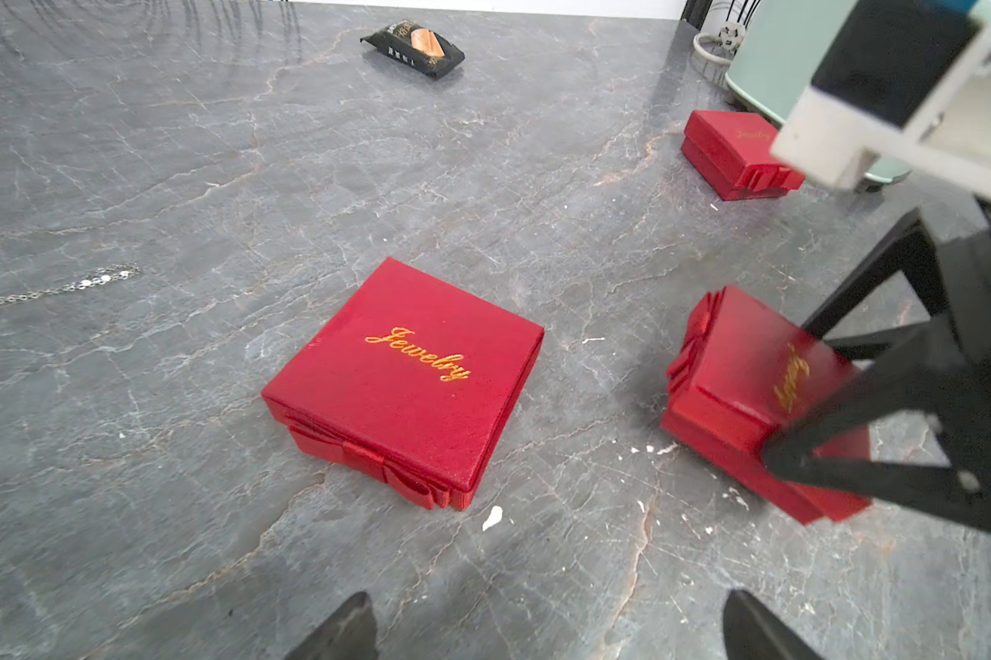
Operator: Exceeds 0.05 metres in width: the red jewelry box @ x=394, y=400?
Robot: yes
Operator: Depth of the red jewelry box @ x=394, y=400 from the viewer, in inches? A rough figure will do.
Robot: The camera is 6 inches from the red jewelry box @ x=394, y=400.
